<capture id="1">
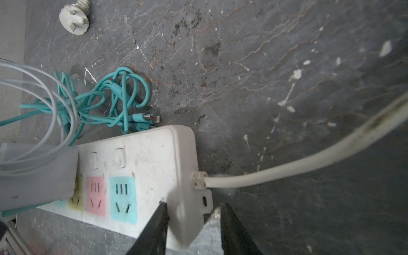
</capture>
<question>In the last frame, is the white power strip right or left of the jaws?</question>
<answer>left</answer>
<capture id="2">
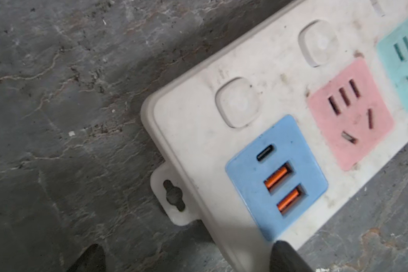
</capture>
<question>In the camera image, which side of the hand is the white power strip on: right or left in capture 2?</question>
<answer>right</answer>
